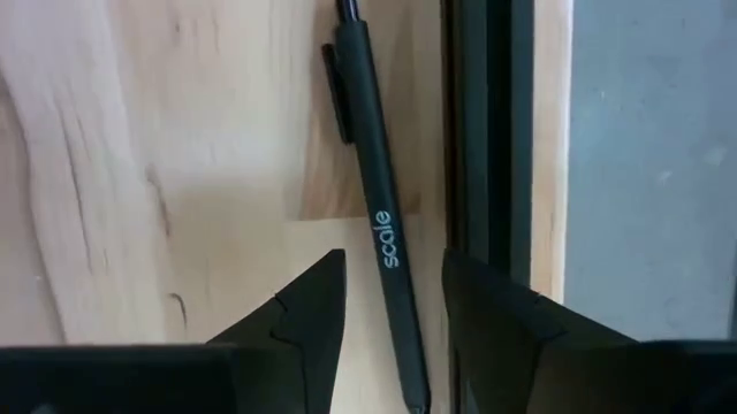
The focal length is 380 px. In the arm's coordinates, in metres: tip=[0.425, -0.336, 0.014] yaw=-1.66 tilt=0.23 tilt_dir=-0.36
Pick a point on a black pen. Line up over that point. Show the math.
Black pen: at (378, 219)
Where the gripper would land: (398, 263)
Offset right in the image ≈ -0.007 m
Offset up in the image ≈ 0.014 m
Image right, in the arm's axes = (cos(yaw), sin(yaw)) = (cos(-1.66), sin(-1.66)) = (-0.089, -0.996)
Image up, in the arm's axes = (-sin(yaw), cos(yaw)) = (0.996, -0.089)
Move = offset right × image right + offset up × image up = -0.007 × (-0.089, -0.996) + 0.014 × (0.996, -0.089) = (0.015, 0.006) m
Target = tip + move = (0.425, -0.336) + (0.015, 0.006) = (0.440, -0.330) m
Distance to move = √(0.015² + 0.006²) = 0.016 m
Lined up before the move (within 0.02 m)? 0.016 < 0.02, so yes
